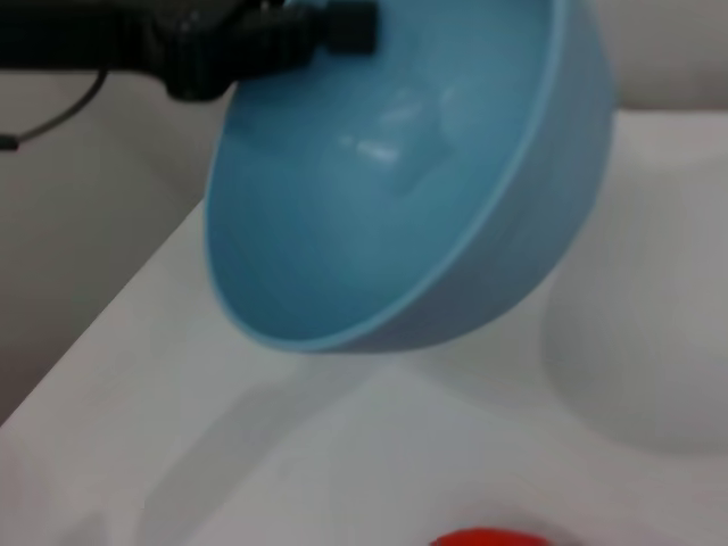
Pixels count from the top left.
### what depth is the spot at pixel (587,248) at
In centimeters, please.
39.6 centimeters

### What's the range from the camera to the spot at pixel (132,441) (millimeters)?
529 millimeters

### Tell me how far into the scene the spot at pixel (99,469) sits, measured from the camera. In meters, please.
0.532 meters

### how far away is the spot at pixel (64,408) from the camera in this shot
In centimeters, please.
61.8 centimeters

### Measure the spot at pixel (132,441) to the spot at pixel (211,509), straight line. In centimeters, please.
12.4 centimeters

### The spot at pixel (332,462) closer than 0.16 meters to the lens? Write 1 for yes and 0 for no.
0

